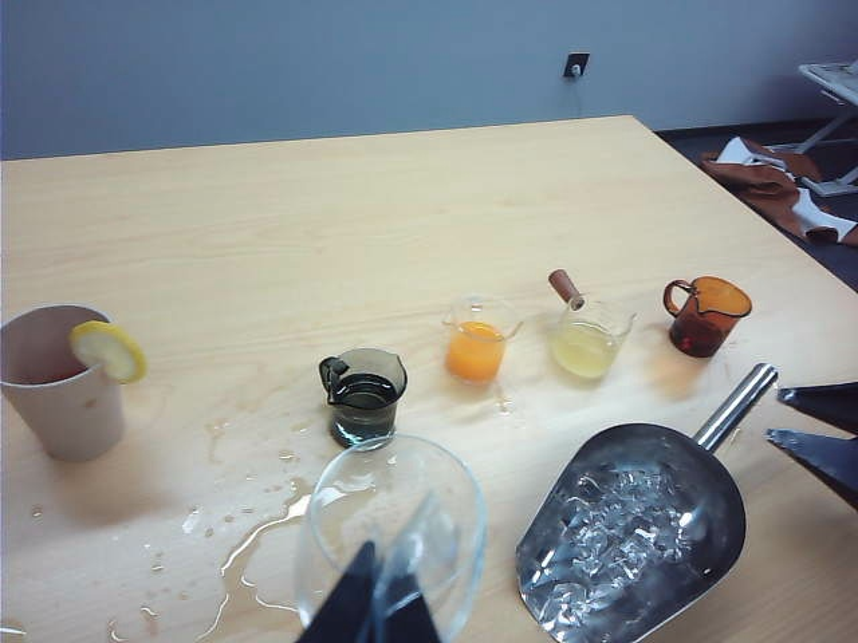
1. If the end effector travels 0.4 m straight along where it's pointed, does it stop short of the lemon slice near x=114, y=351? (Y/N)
N
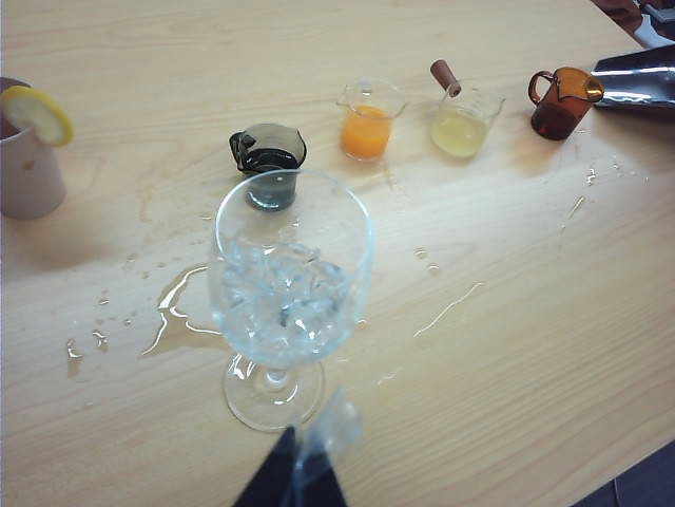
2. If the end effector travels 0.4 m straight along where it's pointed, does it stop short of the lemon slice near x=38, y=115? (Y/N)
N
